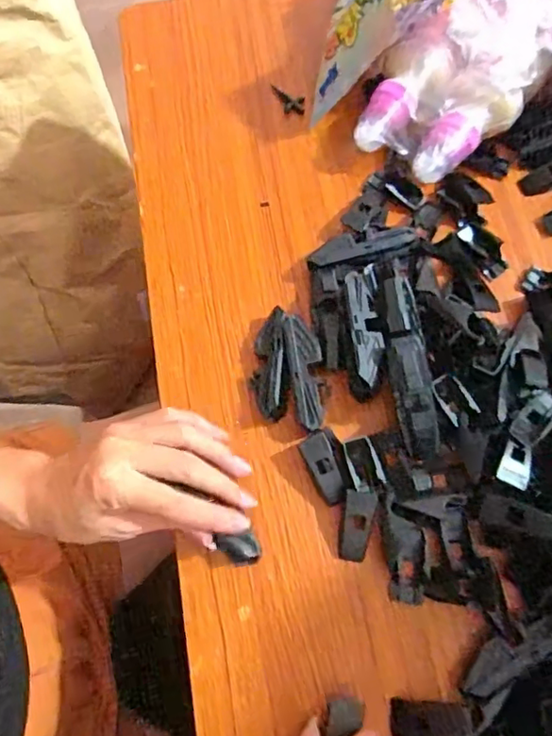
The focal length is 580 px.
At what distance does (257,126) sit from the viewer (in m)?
0.438

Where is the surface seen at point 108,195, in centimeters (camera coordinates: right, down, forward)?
(-21.1, -21.6, 71.0)

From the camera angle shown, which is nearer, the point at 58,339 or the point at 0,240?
the point at 0,240

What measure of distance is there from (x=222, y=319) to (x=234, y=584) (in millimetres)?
164

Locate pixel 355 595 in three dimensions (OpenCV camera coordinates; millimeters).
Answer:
(44, 128, 337)

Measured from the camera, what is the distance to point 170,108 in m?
0.445

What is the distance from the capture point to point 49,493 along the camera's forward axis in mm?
326

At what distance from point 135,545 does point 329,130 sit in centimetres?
41.1

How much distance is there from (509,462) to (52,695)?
35.3 cm

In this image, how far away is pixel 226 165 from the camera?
0.424 meters

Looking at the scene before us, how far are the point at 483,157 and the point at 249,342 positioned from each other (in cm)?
22.3

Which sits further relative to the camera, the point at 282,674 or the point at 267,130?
the point at 267,130

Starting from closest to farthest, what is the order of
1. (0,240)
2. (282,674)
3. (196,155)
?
1. (282,674)
2. (196,155)
3. (0,240)

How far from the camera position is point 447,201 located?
41.1 centimetres

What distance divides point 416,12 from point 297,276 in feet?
0.591

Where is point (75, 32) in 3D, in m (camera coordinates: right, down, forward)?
(-0.210, -0.350, 0.582)

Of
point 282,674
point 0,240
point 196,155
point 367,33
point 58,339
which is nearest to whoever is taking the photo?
point 282,674

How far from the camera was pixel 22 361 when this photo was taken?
87.8 cm

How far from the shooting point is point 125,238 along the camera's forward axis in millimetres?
780

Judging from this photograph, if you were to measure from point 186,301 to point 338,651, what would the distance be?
23.0cm

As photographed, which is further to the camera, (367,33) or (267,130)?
(267,130)

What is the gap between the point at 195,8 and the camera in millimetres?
475

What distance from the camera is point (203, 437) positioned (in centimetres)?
34.4
